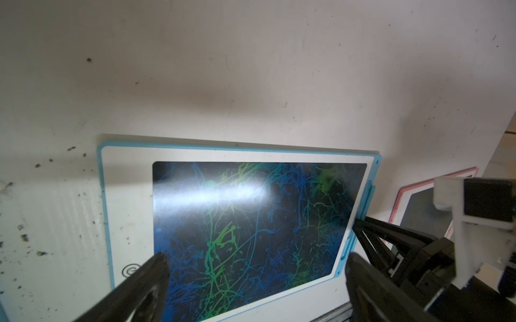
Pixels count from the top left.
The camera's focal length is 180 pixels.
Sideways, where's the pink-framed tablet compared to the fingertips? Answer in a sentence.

With respect to the gripper tips, the lateral displacement of the pink-framed tablet is 34.6 cm right.

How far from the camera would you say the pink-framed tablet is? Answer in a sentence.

The range from the camera to the pink-framed tablet is 36.9 cm.

